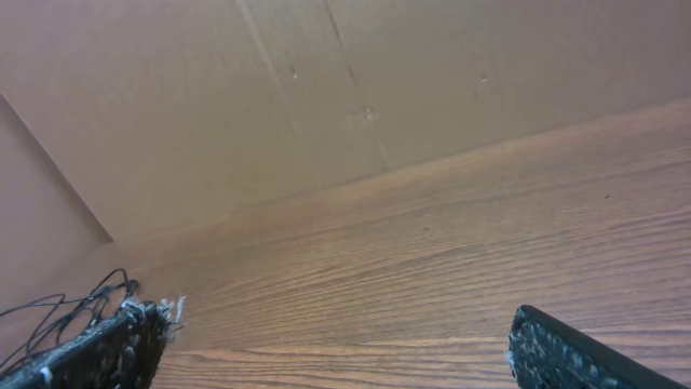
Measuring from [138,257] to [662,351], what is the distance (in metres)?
0.870

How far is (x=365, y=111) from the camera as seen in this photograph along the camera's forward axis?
1.985 feet

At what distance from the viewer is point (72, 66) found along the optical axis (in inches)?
28.08

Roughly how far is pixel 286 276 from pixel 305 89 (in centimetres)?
32.5

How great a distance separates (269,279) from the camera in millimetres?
489

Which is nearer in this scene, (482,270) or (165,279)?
(482,270)

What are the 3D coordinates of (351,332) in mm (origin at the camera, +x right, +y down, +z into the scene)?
(9, 137, 343)

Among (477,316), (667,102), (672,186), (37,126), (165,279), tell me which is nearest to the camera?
(477,316)

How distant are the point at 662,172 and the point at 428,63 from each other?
325mm

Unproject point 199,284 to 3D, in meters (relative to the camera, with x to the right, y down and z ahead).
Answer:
(-0.228, 0.146, 0.555)

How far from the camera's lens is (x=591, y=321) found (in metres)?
0.259

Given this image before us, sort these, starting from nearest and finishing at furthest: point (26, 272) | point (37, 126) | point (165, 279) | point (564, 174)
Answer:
point (564, 174)
point (165, 279)
point (37, 126)
point (26, 272)

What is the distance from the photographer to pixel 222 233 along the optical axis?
0.705 meters

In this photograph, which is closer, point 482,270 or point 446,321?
point 446,321

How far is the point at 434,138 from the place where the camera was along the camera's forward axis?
596mm

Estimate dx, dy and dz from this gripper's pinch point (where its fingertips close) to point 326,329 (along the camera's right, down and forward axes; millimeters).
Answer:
(-16, 105, 266)

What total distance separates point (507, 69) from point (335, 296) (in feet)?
1.352

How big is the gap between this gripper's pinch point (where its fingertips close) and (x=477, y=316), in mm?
249

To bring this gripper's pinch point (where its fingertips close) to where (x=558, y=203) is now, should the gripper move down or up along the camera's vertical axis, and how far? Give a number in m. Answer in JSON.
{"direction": "up", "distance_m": 0.023}

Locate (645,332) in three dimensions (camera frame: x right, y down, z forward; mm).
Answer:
(207, 95, 238)

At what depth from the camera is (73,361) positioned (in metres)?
0.063

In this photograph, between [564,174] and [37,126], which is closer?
[564,174]

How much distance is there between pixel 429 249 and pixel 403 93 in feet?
0.927

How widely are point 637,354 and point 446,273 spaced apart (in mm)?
161

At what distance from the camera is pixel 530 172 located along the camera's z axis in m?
0.462

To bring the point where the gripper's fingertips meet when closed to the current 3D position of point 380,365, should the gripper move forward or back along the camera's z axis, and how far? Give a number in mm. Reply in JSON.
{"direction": "forward", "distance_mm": 203}

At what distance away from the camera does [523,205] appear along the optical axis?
0.407 metres
